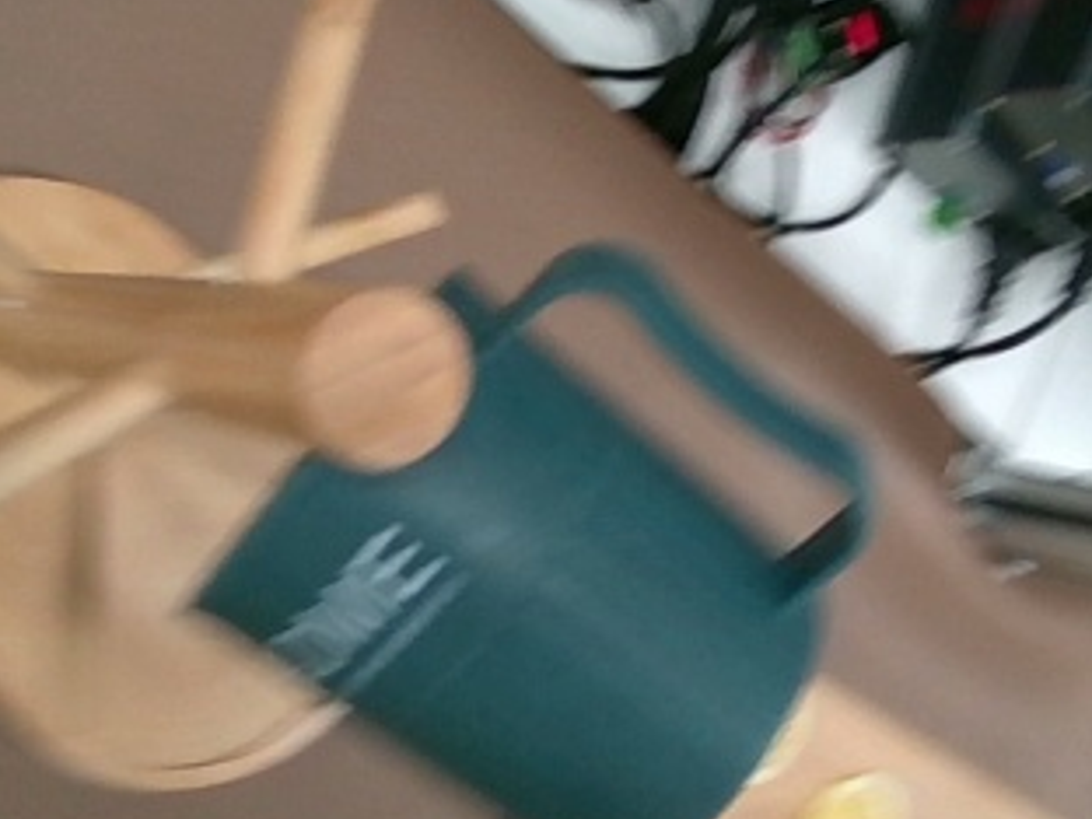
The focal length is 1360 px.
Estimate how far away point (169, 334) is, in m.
0.217
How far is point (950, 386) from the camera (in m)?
0.709
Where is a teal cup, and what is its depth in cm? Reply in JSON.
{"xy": [537, 603], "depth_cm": 20.7}
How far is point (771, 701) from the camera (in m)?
0.240
